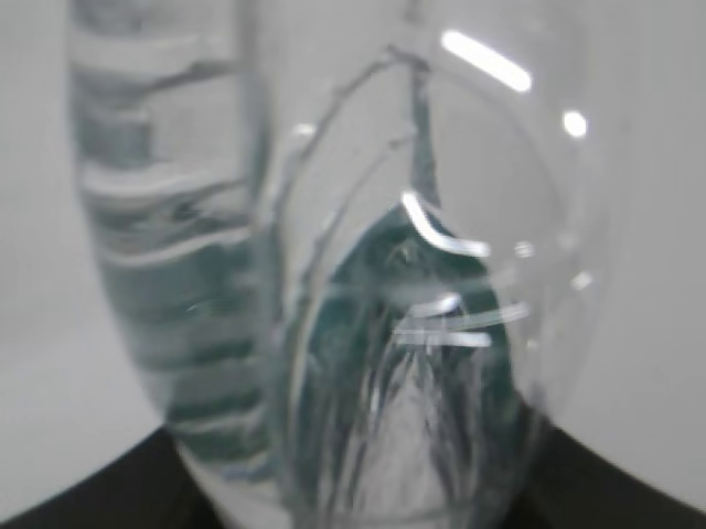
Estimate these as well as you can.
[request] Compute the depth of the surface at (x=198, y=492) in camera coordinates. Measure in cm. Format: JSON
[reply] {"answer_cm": 6.6}
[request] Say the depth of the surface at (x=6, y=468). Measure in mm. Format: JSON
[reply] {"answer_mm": 239}
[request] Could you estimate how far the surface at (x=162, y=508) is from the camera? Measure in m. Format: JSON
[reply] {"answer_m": 0.062}
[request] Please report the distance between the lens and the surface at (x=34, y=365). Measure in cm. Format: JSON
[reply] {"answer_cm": 24.8}
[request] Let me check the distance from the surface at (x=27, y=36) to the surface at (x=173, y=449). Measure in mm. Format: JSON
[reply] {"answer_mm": 219}
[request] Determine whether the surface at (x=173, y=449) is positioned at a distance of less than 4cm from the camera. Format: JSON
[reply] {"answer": false}
